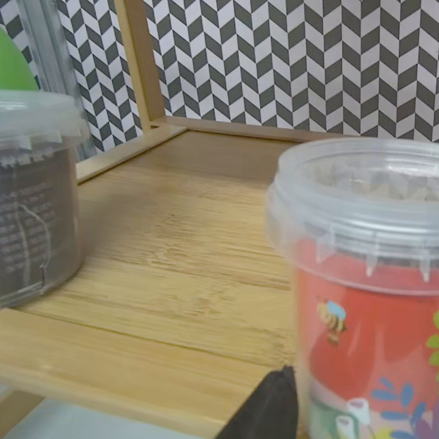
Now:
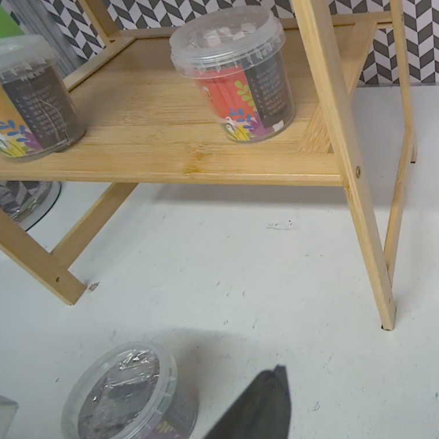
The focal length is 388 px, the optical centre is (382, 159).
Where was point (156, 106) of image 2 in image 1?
[211, 239]
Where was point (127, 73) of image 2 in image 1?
[166, 174]
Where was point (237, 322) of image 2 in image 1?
out of view
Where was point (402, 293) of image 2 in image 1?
out of view
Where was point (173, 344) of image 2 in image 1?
out of view
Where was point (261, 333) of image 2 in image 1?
out of view
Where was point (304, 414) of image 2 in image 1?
out of view
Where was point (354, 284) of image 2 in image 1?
out of view
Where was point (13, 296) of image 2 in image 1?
out of view
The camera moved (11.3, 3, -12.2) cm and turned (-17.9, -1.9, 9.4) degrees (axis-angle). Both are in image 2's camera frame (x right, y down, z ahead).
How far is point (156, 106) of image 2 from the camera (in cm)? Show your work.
Same point in image 1: (211, 239)
Lens distortion: small
Without the rotation = (211, 239) rotated by (17.9, 1.9, -9.4) degrees = (235, 142)
Parallax in x = 235 − 156 = 79 px
Pixels from centre = 235 − 382 = -147 px
Depth = (focal length × move right − pixels from centre × move ahead) / parallax = (388 × 11.3 − (-147) × (-12.2)) / 79 = (4384.4 − 1793.4) / 79 = 2591 / 79 = 32.8 cm
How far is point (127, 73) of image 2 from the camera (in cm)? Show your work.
Same point in image 1: (166, 174)
Lens distortion: small, but non-square pixels can throw off triangulation
Estimated depth ≈ 37.5 cm
